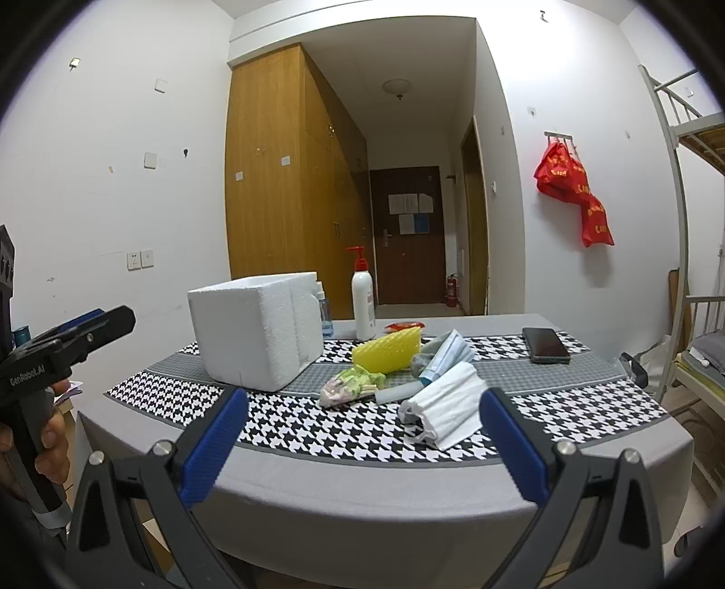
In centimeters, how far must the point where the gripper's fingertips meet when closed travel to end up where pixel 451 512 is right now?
15.2

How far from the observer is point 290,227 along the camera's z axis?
5.316 feet

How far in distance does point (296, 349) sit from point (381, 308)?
356.2 centimetres

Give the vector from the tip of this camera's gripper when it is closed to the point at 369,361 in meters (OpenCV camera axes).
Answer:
(0.007, 0.040, 0.267)

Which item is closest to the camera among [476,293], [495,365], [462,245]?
[495,365]

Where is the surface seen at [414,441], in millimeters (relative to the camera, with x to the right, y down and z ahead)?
(55, 143, 271)

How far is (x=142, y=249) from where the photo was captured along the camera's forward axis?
1023 mm

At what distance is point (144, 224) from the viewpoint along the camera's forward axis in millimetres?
1012

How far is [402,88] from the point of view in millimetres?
2110

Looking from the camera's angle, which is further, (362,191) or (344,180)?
(362,191)

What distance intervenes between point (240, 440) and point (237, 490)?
0.274 feet

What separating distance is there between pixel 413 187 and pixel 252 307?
12.843 ft

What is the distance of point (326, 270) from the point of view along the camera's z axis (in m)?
2.03

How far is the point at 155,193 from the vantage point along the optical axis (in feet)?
3.44

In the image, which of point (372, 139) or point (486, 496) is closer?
point (486, 496)

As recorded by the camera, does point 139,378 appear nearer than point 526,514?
No

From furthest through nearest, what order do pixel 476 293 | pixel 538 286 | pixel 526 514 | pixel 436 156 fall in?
pixel 436 156 → pixel 476 293 → pixel 538 286 → pixel 526 514

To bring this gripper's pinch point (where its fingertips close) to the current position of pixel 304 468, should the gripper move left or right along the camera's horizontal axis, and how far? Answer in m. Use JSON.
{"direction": "left", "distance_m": 0.059}

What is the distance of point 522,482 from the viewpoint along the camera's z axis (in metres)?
0.06

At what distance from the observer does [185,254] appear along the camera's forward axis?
132.9 centimetres

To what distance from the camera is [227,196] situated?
5.405ft

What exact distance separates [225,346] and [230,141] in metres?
1.84

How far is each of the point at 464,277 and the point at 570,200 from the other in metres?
2.12

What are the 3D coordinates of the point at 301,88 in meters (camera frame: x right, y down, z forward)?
(-0.418, -1.478, 1.399)

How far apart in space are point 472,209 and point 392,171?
5.379 ft

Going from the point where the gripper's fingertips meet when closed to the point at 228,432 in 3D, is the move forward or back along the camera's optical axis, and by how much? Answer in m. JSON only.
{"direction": "back", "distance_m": 0.043}

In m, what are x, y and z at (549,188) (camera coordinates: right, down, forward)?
(0.977, -0.629, 1.112)
